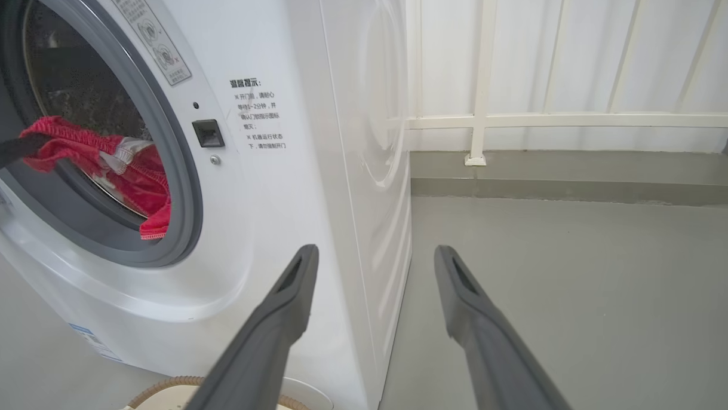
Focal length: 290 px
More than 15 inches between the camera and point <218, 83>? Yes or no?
No
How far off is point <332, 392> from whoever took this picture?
0.357 metres
